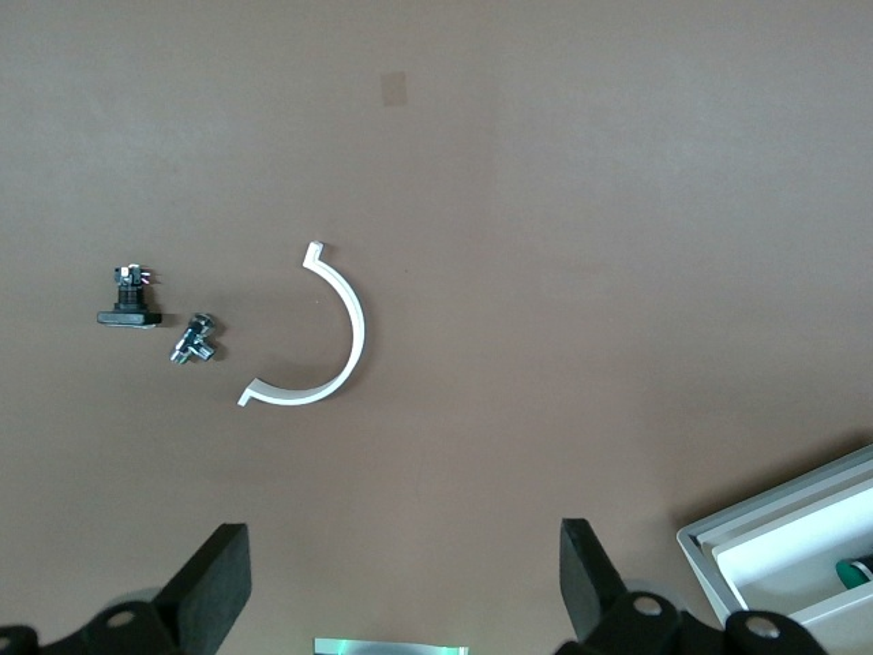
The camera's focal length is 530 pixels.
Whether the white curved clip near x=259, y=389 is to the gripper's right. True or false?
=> false
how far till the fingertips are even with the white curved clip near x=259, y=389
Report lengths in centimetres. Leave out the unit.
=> 39.6
